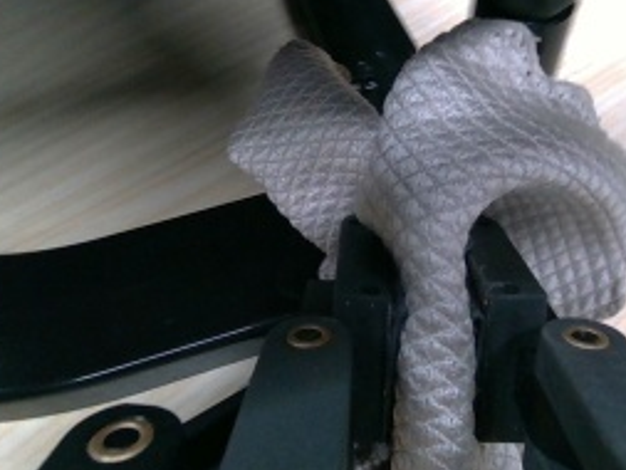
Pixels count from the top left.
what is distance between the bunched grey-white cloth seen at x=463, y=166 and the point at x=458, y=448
Approx. 4.4 centimeters.
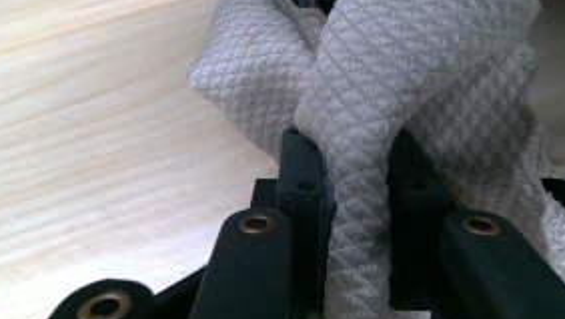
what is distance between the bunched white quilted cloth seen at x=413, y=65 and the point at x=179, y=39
Approx. 13.8 centimeters.
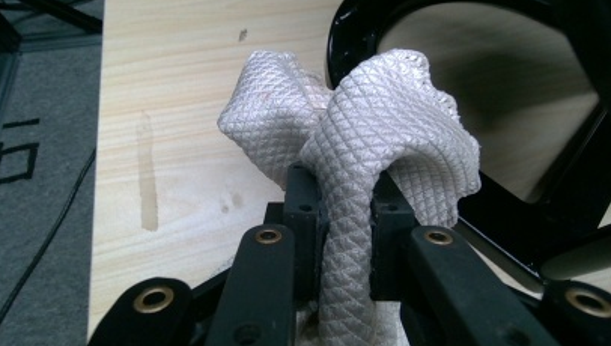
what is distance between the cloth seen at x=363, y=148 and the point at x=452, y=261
Approx. 3.4 centimeters.
